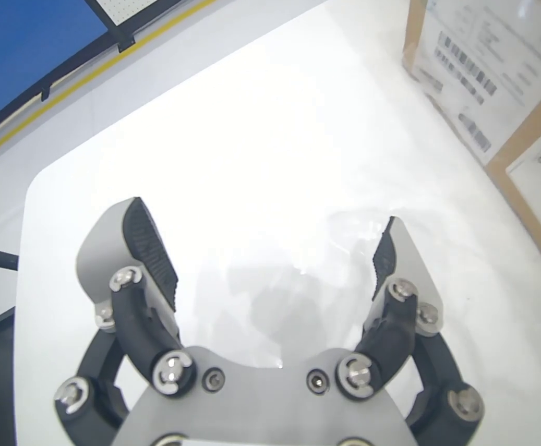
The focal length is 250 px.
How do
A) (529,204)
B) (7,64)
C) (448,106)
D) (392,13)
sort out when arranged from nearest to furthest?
(529,204)
(448,106)
(392,13)
(7,64)

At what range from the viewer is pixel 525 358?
12.6 centimetres

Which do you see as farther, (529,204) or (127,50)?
(127,50)

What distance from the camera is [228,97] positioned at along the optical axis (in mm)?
250

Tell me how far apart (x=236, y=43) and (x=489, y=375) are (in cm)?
160.0

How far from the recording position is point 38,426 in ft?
0.619

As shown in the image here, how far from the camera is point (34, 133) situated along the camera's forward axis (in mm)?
1538

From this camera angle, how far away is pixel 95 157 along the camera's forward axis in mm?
276

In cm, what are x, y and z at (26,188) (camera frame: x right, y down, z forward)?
(-140.3, -19.3, 131.9)

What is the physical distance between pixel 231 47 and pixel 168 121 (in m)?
1.330

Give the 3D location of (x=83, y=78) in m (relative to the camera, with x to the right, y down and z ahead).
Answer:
(-1.354, -1.038, 1.626)

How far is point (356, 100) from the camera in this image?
0.681 feet

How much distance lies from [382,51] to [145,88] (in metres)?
1.548

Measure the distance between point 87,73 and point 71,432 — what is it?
7.637 ft

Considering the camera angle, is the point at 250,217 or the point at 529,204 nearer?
the point at 529,204

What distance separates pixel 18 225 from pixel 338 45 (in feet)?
5.626

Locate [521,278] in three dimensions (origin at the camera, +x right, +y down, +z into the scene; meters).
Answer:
(0.144, 0.032, 0.139)

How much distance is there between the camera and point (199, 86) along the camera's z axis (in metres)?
0.267

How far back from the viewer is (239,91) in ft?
0.814

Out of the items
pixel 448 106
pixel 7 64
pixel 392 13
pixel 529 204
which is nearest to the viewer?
pixel 529 204

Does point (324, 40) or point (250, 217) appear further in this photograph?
point (324, 40)

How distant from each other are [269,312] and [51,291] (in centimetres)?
22.1

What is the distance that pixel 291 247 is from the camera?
18.3 cm
